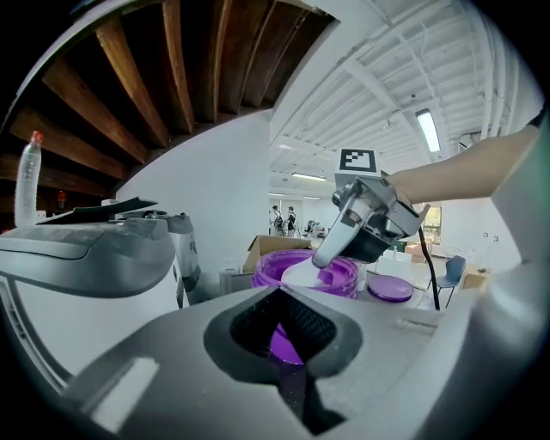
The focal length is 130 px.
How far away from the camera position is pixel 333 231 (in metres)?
0.159

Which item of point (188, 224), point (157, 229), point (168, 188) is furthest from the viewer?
point (168, 188)

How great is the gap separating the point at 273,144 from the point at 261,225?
1.478 metres

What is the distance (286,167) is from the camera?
3.504m

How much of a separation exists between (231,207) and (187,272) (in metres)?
0.790

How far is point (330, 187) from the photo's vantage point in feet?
14.795

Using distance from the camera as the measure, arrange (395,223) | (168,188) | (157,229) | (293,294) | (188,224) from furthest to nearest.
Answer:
(168,188), (188,224), (157,229), (395,223), (293,294)

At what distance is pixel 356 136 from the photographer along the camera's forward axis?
1859mm

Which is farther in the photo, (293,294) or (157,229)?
(157,229)

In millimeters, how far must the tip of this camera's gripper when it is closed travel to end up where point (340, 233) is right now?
94

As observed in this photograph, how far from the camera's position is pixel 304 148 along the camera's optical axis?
227.7 centimetres

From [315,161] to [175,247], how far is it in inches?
130.26

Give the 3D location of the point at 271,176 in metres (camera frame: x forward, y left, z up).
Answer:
(3.849, 0.129, 1.371)

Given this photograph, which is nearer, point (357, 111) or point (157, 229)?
point (157, 229)

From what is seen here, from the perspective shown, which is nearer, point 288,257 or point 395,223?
point 395,223

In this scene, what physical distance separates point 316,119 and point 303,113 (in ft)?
0.812

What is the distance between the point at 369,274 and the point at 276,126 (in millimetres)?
1939

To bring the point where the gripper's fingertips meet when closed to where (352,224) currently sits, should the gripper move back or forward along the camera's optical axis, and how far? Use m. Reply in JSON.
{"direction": "forward", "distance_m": 0.039}

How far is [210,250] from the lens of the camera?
50.70 inches

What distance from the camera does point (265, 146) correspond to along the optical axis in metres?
1.449

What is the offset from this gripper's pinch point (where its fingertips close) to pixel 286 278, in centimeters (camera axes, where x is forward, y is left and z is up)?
(6.4, -0.7, -2.8)

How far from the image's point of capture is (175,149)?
100.1 cm

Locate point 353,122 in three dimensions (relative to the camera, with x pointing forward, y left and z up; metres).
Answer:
(1.531, -1.185, 1.518)

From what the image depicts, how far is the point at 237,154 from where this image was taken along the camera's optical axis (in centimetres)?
130.3

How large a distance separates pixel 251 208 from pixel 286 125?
1.252 metres

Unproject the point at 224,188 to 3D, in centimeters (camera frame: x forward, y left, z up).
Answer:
(129.1, 54.1, 34.4)

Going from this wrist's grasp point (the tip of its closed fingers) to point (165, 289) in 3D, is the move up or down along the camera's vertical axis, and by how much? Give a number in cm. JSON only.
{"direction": "down", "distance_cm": 9.7}
